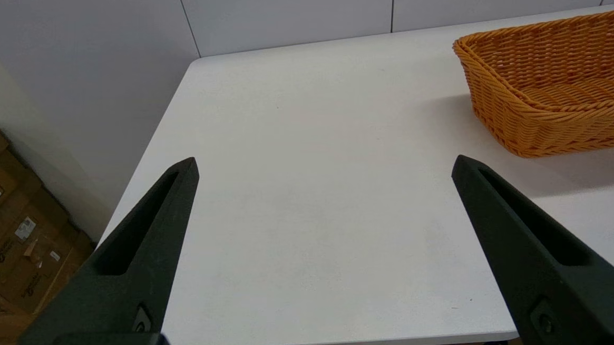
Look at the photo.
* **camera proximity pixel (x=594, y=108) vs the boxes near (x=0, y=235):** pixel (x=594, y=108)
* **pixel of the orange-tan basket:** (x=553, y=87)
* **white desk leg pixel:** no white desk leg visible
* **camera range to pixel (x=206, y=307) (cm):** 30
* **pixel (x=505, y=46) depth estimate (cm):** 46
